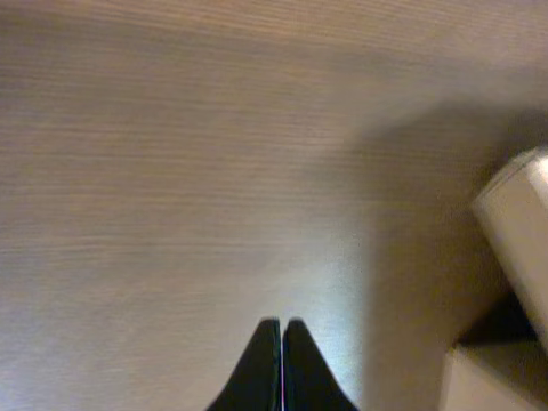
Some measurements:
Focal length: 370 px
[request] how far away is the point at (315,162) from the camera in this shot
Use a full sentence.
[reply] Relative to the camera, the point at (315,162) sits at a depth of 195mm.
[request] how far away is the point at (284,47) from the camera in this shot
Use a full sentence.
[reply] Relative to the camera, the point at (284,47) sits at a depth of 182mm.
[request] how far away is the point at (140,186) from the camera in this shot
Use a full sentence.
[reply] Relative to the camera, the point at (140,186) sits at a depth of 176mm.
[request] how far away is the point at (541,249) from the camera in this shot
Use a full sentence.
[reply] Relative to the camera, the point at (541,249) sits at a depth of 172mm.
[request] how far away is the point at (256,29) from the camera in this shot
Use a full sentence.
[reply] Relative to the camera, the point at (256,29) sits at a depth of 177mm.
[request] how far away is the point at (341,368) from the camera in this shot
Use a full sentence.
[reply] Relative to the camera, the point at (341,368) sits at a depth of 220mm.
